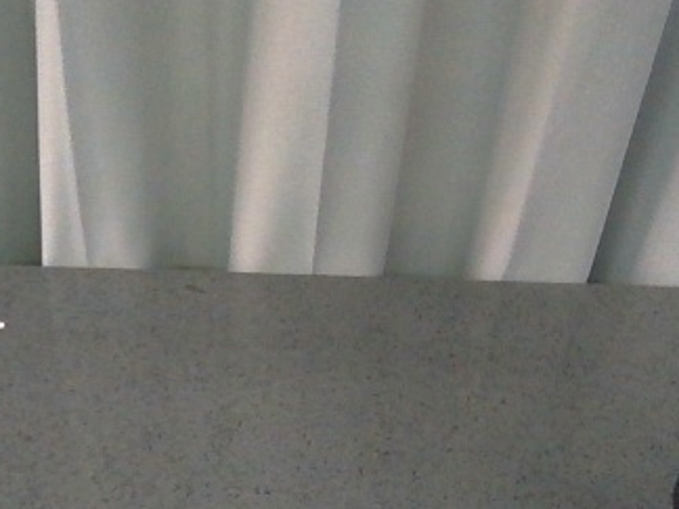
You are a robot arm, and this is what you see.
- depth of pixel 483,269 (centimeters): 68.6
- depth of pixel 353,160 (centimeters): 60.3
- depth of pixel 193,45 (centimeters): 58.1
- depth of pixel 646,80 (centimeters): 59.0
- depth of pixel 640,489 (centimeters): 48.4
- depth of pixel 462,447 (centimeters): 49.9
